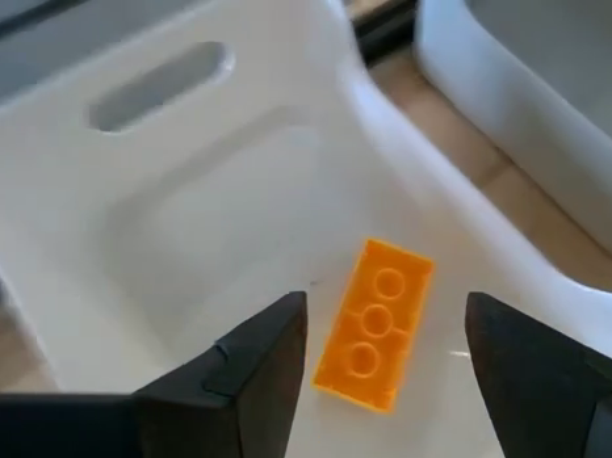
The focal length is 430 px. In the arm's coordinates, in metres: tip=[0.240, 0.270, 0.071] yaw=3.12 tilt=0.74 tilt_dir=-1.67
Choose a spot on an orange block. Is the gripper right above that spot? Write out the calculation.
Orange block: at (376, 324)
Spot straight below the gripper: (371, 349)
Offset right in the image ≈ 0.002 m
Offset up in the image ≈ 0.010 m
Image right, in the arm's axes = (cos(yaw), sin(yaw)) = (cos(3.12), sin(3.12)) = (-1.000, 0.022)
Image up, in the arm's axes = (-sin(yaw), cos(yaw)) = (-0.022, -1.000)
Move = offset right × image right + offset up × image up = 0.002 × (-1.000, 0.022) + 0.010 × (-0.022, -1.000) = (-0.002, -0.010) m
New position = tip + move = (0.240, 0.270) + (-0.002, -0.010) = (0.238, 0.260) m
Distance to move = √((-0.002)² + (-0.010)²) = 0.010 m
Lined up (within 0.02 m)? 0.010 < 0.02, so yes
